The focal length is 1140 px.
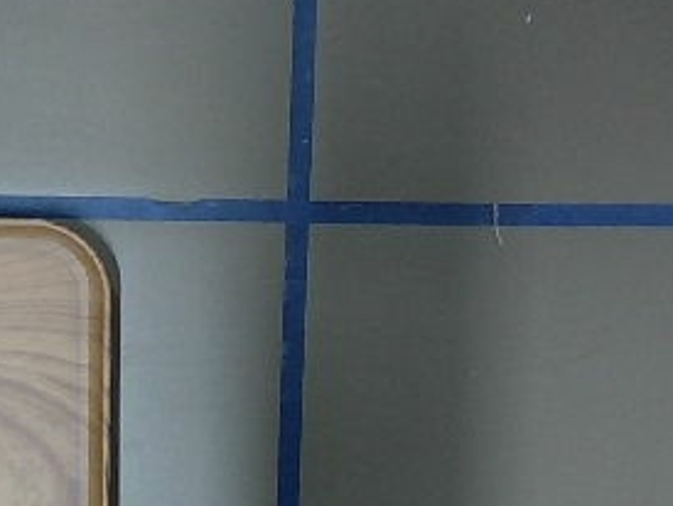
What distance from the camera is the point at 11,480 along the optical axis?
0.494 metres

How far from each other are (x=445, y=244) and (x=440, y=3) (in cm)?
10.4

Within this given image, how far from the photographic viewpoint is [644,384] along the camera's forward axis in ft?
1.742

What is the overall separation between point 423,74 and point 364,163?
0.045m

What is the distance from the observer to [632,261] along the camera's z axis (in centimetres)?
52.4

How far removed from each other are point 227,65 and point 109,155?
0.064 metres

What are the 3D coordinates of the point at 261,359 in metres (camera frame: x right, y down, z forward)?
(-0.033, 0.048, 0.506)

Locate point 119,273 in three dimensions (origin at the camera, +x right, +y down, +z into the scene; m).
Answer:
(-0.095, 0.009, 0.493)

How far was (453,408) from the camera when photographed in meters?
0.520

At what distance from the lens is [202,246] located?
0.497 m

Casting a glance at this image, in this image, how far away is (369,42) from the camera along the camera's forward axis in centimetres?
49.8

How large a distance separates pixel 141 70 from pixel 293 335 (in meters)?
0.134

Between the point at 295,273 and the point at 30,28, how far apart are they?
156 millimetres

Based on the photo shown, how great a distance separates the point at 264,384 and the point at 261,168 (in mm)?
96

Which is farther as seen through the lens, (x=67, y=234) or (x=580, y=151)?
(x=580, y=151)

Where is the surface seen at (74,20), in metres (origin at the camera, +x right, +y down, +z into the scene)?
(-0.112, -0.099, 0.480)

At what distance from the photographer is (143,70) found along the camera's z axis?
0.486m

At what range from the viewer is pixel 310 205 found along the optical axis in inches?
19.76

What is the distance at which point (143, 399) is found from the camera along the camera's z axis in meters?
0.500
